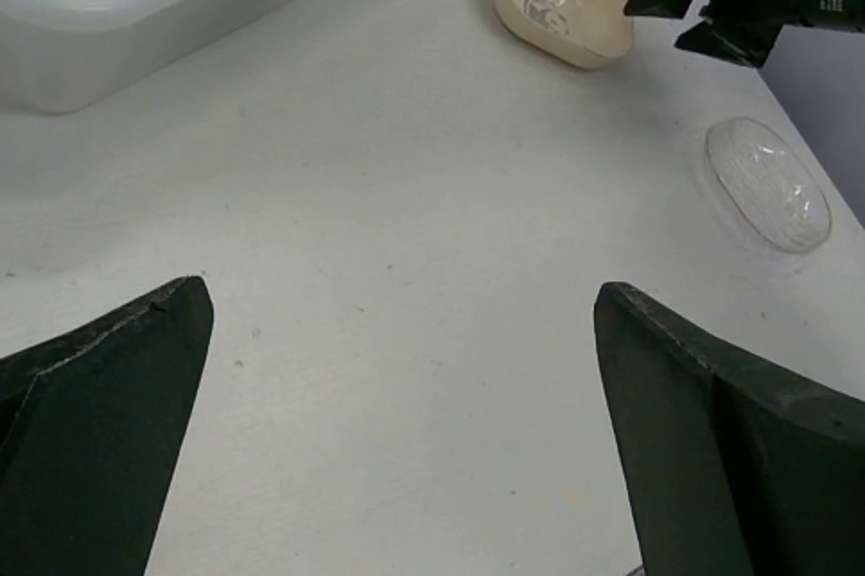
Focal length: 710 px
[request] How far ahead along the tool axis is the plastic bin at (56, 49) from the TCP?
A) 7.3 inches
B) 3.5 inches
[reply] A
[request] I'm aiming for the plastic bin: left or right from here?
A) left
B) right
[reply] A
